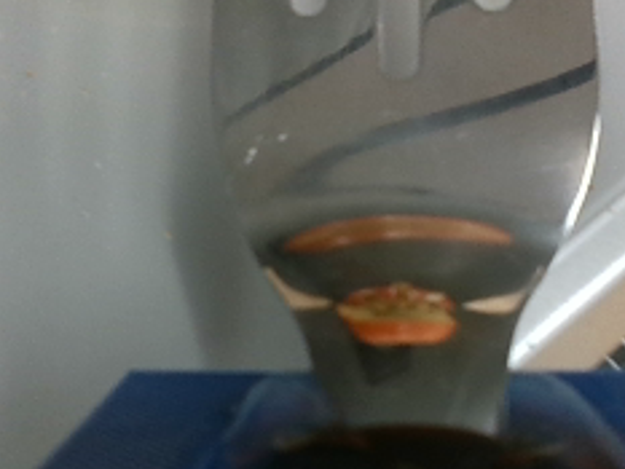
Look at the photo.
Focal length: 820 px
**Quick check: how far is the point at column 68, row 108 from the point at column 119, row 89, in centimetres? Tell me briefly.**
Best guess: 0.9 centimeters.

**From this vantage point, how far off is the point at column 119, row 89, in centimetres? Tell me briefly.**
Estimated at 14.3 centimeters.

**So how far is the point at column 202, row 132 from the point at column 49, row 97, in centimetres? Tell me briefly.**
Roughly 2.8 centimeters.

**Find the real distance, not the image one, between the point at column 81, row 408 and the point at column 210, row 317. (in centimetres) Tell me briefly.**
That's roughly 2.3 centimeters.

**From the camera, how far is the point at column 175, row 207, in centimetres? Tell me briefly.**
Roughly 13.3 centimeters from the viewpoint.

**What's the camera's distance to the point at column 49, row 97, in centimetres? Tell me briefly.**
Looks like 14.4 centimeters.

